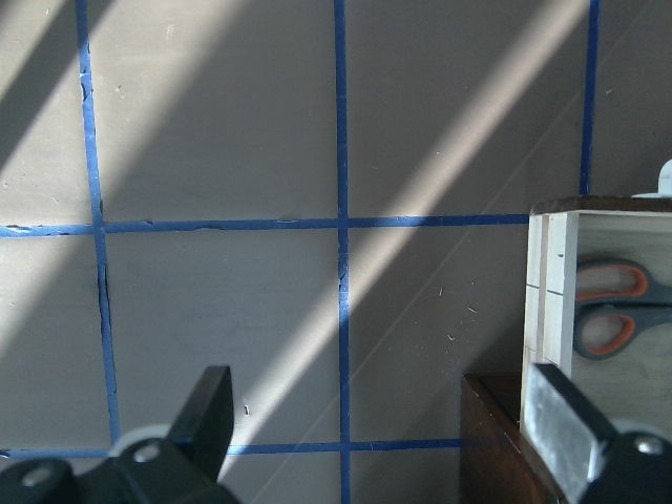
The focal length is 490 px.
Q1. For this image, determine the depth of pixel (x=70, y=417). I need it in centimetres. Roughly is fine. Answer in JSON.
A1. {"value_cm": 50}

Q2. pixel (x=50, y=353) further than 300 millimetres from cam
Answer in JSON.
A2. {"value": true}

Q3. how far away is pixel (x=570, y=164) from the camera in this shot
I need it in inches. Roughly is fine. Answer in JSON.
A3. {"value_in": 19}

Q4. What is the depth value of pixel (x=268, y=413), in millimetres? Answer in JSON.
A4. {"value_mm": 504}

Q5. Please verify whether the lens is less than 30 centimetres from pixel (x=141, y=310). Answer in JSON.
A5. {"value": false}

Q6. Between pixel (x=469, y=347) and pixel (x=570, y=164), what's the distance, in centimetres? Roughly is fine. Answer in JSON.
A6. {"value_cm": 20}

